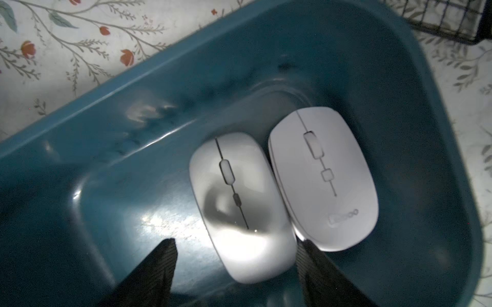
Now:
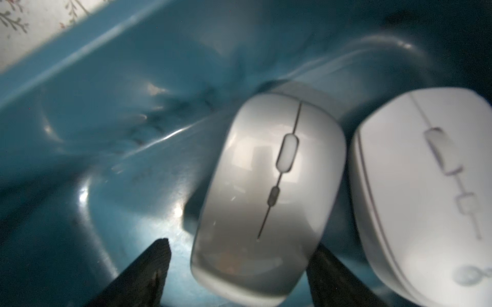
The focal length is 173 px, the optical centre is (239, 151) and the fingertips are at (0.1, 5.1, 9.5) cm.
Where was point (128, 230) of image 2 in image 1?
[113, 224]
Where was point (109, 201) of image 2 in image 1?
[97, 202]
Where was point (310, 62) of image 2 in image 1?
[235, 96]
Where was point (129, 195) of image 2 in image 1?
[114, 195]
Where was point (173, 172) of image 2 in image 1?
[148, 174]
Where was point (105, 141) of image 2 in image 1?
[96, 154]
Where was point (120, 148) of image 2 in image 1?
[106, 158]
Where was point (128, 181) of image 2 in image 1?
[113, 184]
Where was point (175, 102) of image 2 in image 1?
[148, 123]
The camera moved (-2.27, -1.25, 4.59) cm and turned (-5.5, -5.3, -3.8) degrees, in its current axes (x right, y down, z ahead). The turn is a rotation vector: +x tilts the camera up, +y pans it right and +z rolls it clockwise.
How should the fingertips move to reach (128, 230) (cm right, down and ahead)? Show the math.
In image 1: (113, 224)
Lens distortion: small
Corrected for the turn = (113, 224) rotated by (5.5, 5.3, 3.8) degrees = (136, 194)
Disparity in y = 194 - 230 = -36 px
Pixels from centre = 194 - 151 = 43 px
Depth = (focal length * move down - pixels from centre * move ahead) / disparity = (173 * (-1.25) - 43 * 4.59) / (-36) = (-216.25 - 197.37) / (-36) = -413.62 / (-36) = 11.5 cm
Right of the camera ~ -7.4 cm
Down from the camera ~ 4.9 cm
Offset = (right, down, depth) - fingertips = (-7.4, 4.9, 11.5) - (0.1, 5.1, 9.5) = (-7.5, -0.2, 2.0) cm
Between the fingers? no
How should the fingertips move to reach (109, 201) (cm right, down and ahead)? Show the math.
In image 1: (97, 202)
Lens distortion: small
Corrected for the turn = (97, 202) rotated by (5.5, 5.3, 3.8) degrees = (122, 174)
Disparity in y = 174 - 201 = -27 px
Pixels from centre = 174 - 151 = 23 px
Depth = (focal length * move down - pixels from centre * move ahead) / disparity = (173 * (-1.25) - 23 * 4.59) / (-27) = (-216.25 - 105.57) / (-27) = -321.82 / (-27) = 11.9 cm
Right of the camera ~ -9.0 cm
Down from the camera ~ 3.3 cm
Offset = (right, down, depth) - fingertips = (-9.0, 3.3, 11.9) - (0.1, 5.1, 9.5) = (-9.1, -1.8, 2.4) cm
Between the fingers? no
